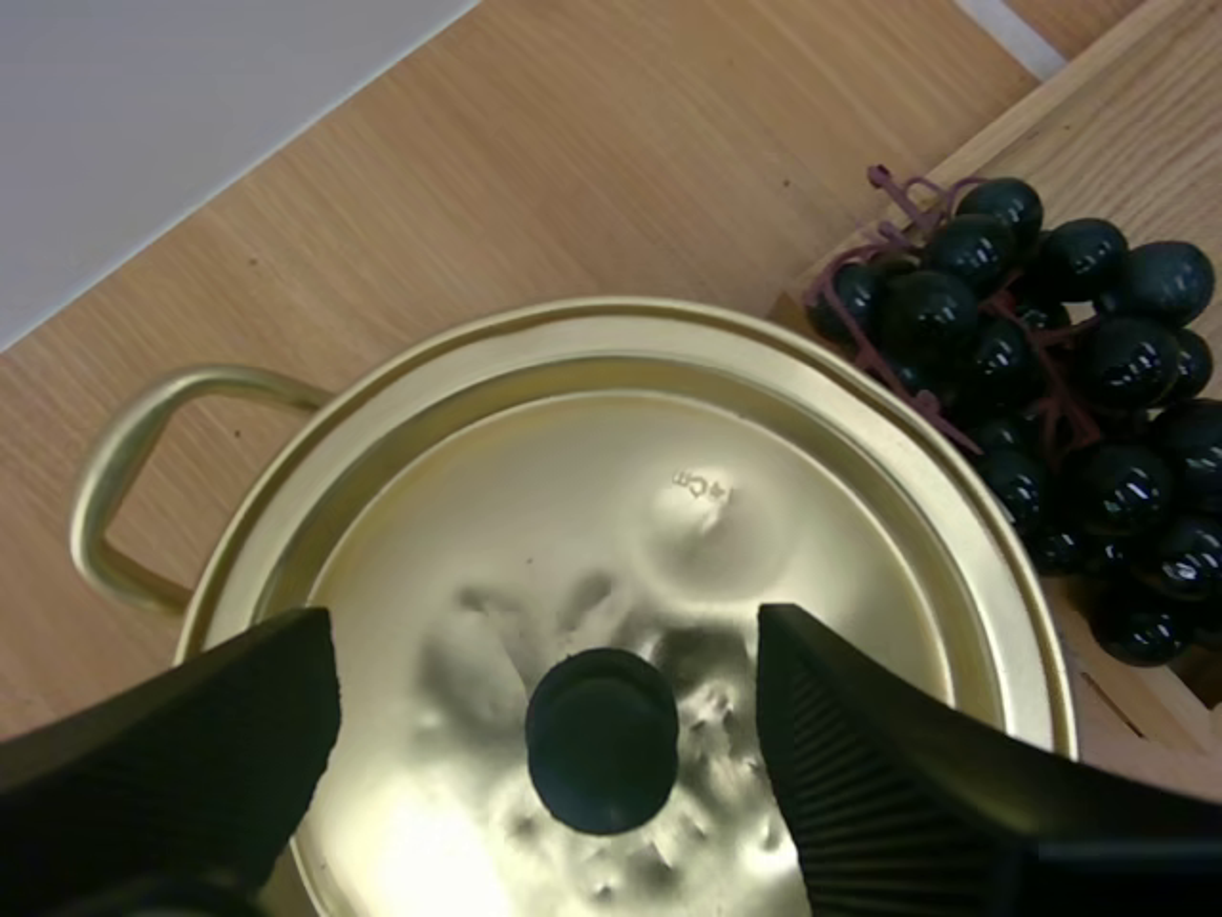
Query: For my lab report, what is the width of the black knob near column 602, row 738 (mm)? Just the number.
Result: 24
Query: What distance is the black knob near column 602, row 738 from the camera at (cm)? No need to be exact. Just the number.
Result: 11
